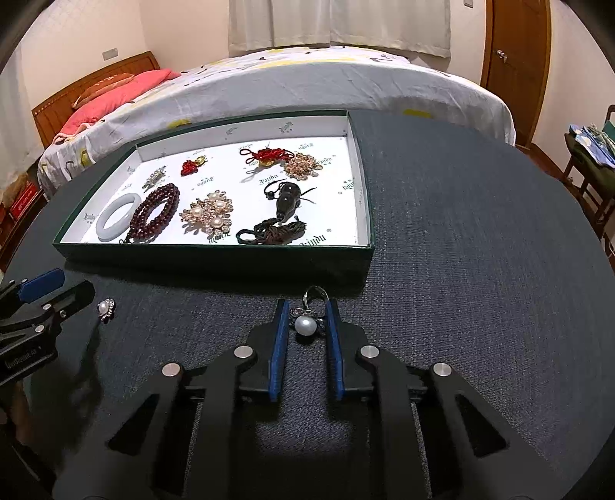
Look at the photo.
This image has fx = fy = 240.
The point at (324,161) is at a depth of 9.0 inches.
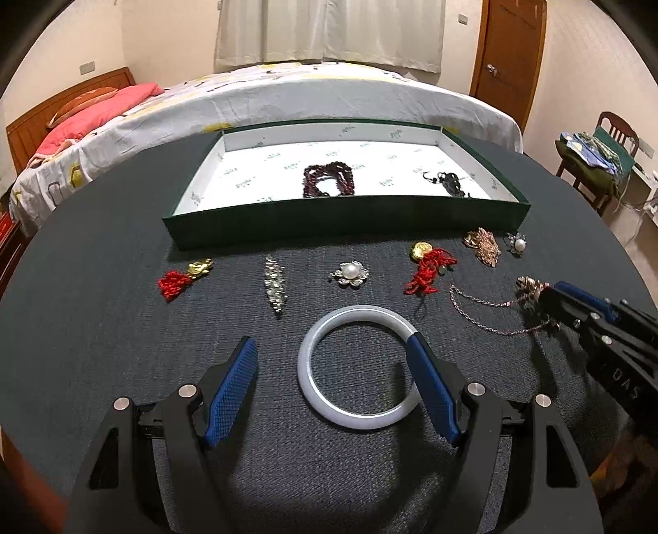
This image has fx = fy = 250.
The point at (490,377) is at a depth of 4.7 inches.
